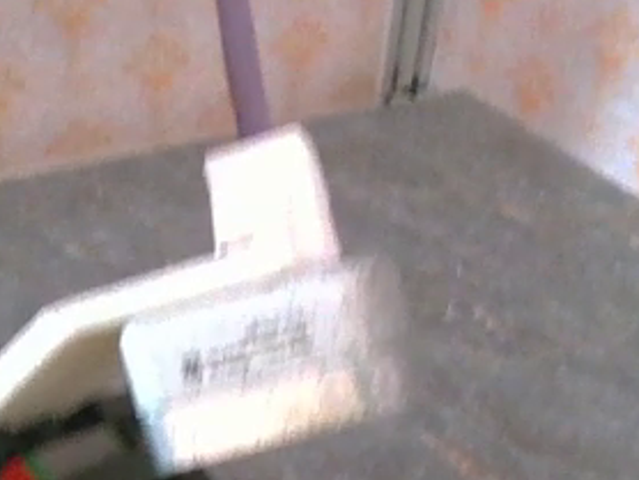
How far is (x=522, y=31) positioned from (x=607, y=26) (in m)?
0.092

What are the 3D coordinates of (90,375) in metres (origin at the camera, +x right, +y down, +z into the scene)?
(-0.040, 0.024, 0.154)

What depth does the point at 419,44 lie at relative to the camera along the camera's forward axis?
2.939ft

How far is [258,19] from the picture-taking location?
81.2 cm

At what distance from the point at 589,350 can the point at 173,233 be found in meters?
0.282

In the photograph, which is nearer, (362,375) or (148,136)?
(362,375)

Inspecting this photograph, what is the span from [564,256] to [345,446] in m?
0.254

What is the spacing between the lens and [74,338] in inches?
5.47

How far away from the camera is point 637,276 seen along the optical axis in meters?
0.623

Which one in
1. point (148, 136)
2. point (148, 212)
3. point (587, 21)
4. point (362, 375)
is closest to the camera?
point (362, 375)

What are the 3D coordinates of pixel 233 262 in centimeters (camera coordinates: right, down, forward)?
(-1.4, 0.4, 14.1)

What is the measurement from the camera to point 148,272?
22.63 inches

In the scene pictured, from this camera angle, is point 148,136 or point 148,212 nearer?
point 148,212

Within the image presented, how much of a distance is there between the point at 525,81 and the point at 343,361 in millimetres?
716

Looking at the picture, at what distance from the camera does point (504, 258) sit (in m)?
0.626

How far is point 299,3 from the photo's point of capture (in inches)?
32.58

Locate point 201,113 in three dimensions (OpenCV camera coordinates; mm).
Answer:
(-108, -112, 826)

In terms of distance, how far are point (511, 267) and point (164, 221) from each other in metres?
0.240

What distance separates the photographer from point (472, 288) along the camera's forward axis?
0.592m

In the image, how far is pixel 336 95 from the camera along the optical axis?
901 mm

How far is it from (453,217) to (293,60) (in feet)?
0.877

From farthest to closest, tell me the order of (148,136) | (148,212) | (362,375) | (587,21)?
1. (148,136)
2. (587,21)
3. (148,212)
4. (362,375)
